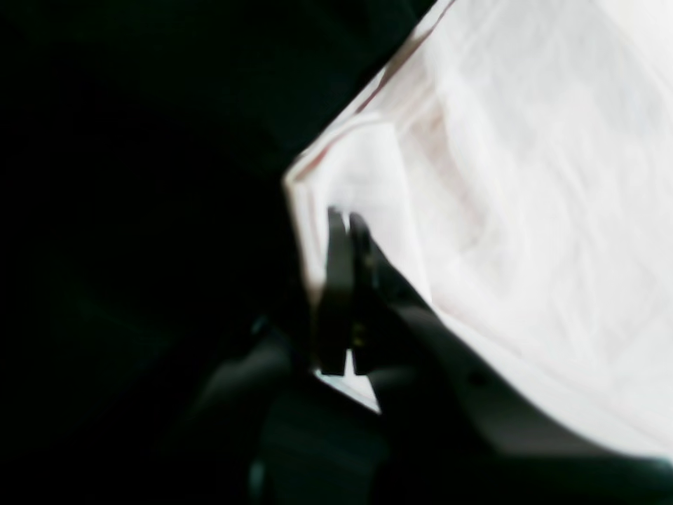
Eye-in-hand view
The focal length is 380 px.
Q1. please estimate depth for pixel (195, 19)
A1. 19.2 centimetres.

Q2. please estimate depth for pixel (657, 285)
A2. 24.8 centimetres.

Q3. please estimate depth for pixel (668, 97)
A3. 28.0 centimetres.

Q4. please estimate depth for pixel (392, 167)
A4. 20.3 centimetres.

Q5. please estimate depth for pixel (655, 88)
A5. 27.8 centimetres.

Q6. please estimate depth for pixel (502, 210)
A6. 22.1 centimetres.

